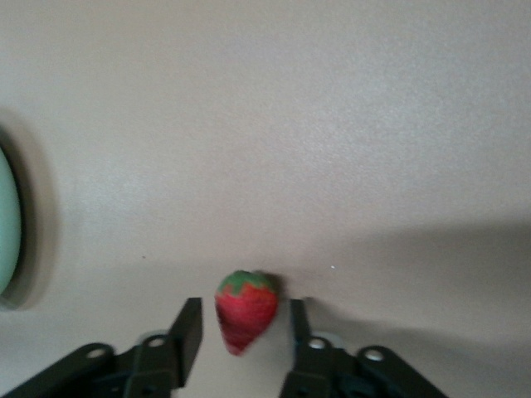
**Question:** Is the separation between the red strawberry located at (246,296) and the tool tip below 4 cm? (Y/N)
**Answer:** Y.

